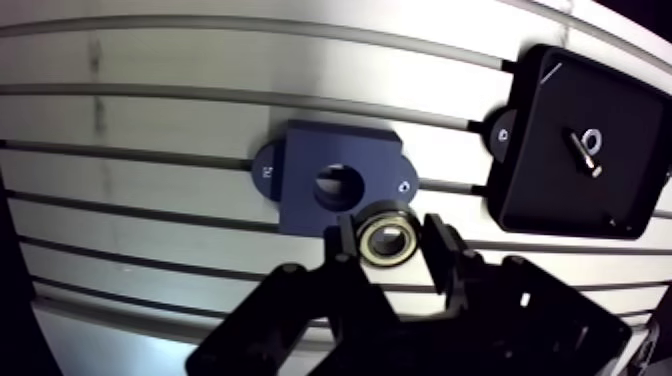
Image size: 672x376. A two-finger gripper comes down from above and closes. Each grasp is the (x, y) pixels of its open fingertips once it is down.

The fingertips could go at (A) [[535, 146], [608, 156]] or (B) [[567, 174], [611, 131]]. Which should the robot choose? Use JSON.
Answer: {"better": "B", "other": "slips"}

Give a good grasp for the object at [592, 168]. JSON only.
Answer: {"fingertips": [[560, 189], [601, 103]]}

